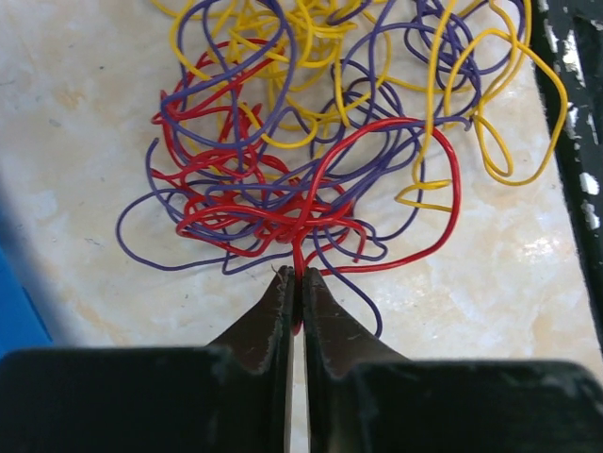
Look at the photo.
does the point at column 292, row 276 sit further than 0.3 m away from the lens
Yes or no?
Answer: no
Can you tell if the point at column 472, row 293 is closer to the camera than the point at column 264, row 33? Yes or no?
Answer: no
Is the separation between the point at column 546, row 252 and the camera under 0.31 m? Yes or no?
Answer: yes
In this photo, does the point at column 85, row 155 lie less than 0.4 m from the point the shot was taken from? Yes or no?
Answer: yes
